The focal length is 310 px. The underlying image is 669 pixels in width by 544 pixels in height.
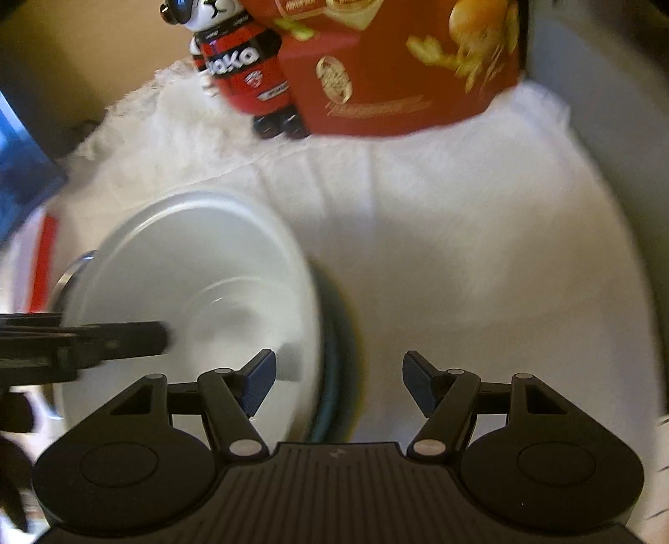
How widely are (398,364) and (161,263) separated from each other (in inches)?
5.93

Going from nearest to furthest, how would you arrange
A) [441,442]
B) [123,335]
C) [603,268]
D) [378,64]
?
[441,442], [123,335], [603,268], [378,64]

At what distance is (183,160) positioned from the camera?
0.350 metres

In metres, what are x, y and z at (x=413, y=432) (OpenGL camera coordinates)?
(0.044, -0.090, -0.164)

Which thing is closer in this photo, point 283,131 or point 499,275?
point 499,275

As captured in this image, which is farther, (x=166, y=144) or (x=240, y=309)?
(x=166, y=144)

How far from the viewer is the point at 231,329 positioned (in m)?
0.157

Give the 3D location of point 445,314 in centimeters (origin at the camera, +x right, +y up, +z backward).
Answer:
(7.0, -2.3, -19.4)

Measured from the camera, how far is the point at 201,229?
12.9 cm

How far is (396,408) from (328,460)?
13.5cm

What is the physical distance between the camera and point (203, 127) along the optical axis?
34.5 centimetres

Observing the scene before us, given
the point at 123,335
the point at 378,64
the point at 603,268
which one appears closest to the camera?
the point at 123,335

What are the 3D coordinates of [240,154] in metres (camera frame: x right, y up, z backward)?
(-0.115, 0.147, -0.334)

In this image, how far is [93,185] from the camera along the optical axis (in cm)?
36.0

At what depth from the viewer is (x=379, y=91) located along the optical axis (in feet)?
0.769

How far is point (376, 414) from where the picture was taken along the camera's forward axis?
174 mm

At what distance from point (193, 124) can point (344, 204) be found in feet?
0.839

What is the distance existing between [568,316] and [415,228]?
13.0 centimetres

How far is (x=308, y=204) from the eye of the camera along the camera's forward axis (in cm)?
26.9

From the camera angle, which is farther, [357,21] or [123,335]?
[357,21]

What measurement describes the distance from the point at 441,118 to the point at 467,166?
64 millimetres

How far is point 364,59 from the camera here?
8.10 inches

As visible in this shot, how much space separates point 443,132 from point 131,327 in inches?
11.94
